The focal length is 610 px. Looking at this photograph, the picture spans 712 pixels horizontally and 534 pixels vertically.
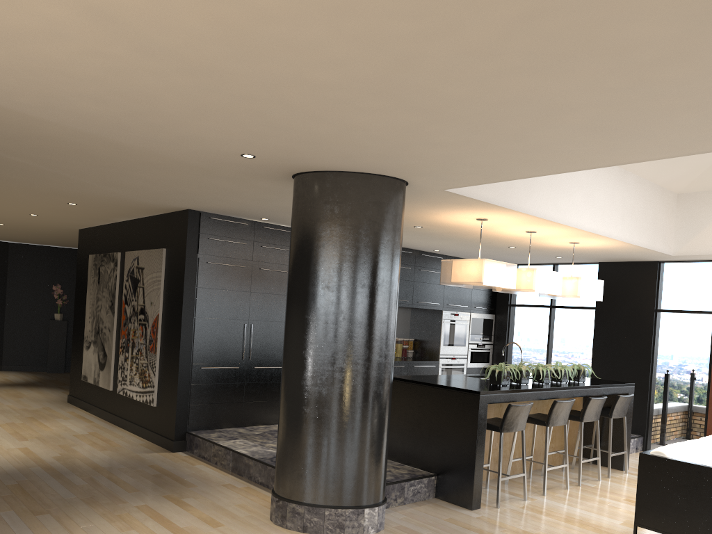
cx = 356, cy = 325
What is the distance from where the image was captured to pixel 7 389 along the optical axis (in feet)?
34.9

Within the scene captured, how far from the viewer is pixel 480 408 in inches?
215

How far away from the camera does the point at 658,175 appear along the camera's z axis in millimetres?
7380

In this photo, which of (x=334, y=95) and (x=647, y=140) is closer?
(x=334, y=95)

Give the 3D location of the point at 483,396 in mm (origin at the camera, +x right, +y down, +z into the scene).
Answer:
(1142, 634, 5492)

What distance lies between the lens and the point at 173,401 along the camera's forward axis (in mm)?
6946

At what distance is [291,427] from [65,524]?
1.78m

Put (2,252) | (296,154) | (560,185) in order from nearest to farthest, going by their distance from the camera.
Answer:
(296,154), (560,185), (2,252)

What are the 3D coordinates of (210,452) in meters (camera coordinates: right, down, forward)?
(-1.56, 1.35, 6.57)

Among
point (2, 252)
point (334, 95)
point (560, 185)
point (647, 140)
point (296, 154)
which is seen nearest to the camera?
point (334, 95)

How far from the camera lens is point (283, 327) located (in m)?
7.77

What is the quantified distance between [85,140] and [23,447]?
3.98 m

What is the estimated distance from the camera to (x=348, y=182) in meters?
4.58

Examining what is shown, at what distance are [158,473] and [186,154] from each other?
3.19 m

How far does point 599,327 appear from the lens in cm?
936

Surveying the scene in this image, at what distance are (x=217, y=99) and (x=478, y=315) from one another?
784 centimetres

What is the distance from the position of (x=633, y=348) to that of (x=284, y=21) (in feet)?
26.5

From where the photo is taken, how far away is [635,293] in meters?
8.97

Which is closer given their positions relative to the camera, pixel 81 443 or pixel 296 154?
pixel 296 154

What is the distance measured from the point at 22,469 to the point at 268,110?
4.46 meters

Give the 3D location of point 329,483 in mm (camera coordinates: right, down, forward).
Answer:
(-196, 1187, 4619)

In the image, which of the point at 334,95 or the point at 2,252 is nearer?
the point at 334,95

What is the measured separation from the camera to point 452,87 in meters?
2.81
